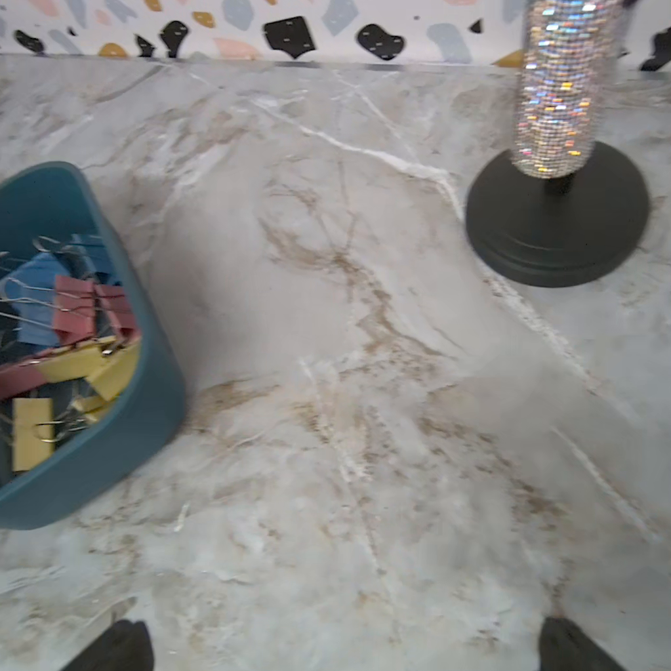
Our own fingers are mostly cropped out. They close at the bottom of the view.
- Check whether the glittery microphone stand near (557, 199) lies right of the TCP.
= yes
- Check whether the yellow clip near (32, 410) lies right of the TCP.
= no
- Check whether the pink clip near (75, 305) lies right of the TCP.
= no
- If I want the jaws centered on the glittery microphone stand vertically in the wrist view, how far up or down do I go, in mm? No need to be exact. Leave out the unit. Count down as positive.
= -63
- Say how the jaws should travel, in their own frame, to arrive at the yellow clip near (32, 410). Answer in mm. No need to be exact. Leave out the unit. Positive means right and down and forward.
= -222, 63, 207
